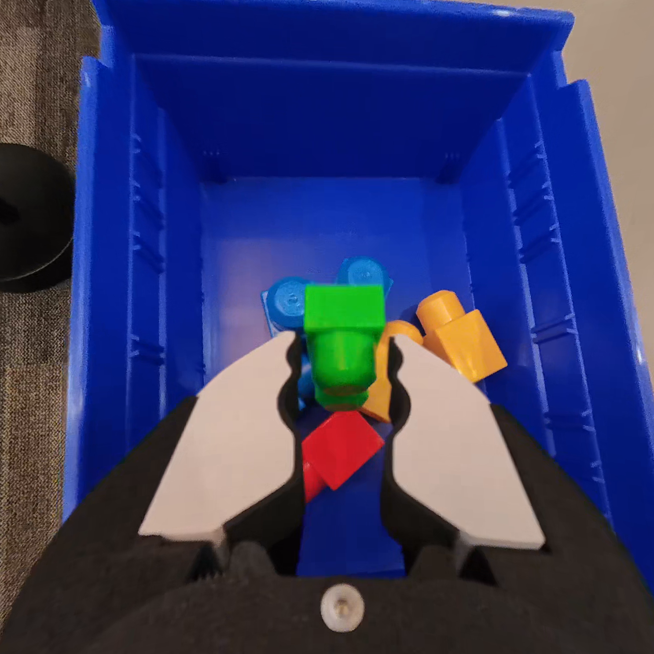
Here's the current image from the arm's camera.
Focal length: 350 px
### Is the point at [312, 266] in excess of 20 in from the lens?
Nope

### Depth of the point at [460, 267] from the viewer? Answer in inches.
10

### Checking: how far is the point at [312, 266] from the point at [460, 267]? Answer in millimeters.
104

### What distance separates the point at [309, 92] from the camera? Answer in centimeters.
21

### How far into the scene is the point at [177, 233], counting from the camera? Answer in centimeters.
21

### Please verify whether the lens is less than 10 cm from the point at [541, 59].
Nope

